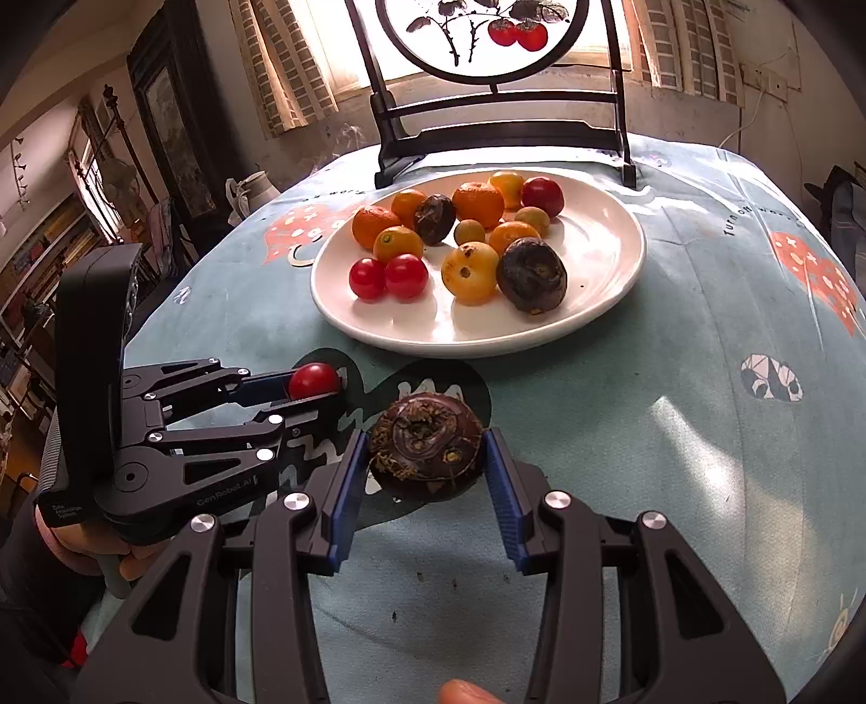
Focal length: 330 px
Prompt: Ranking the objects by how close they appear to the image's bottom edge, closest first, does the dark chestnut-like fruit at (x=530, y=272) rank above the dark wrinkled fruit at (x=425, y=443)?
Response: no

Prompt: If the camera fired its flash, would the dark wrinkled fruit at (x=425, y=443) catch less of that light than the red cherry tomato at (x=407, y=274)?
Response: no

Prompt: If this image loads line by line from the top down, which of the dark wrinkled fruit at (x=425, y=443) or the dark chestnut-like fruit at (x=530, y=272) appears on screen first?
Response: the dark chestnut-like fruit

